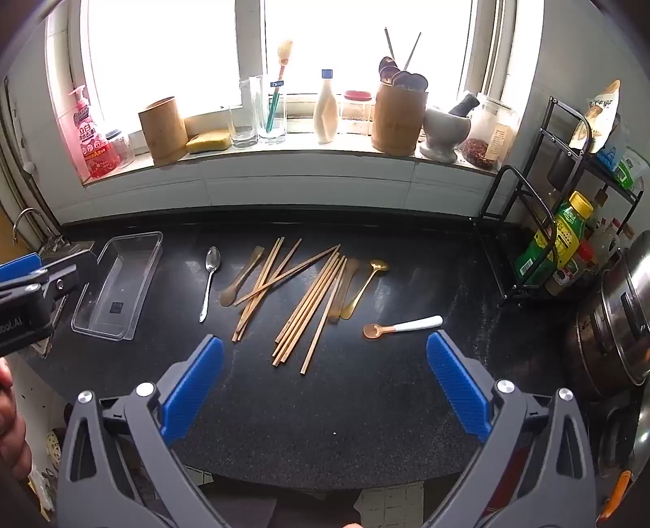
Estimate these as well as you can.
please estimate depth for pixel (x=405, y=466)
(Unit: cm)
25.7 centimeters
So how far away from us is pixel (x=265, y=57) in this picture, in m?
0.348 meters
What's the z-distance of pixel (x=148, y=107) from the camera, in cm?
35.2 centimeters
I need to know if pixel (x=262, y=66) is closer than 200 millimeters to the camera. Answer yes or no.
no
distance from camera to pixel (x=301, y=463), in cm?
26.5 centimeters
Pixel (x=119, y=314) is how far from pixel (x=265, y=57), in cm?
60.2 centimeters
